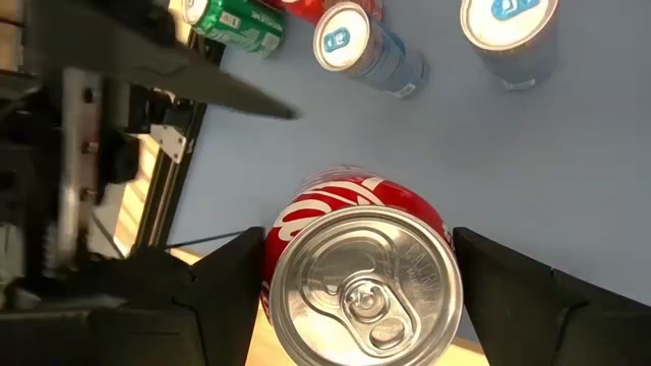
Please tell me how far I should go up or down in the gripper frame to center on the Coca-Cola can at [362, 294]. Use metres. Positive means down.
+0.004
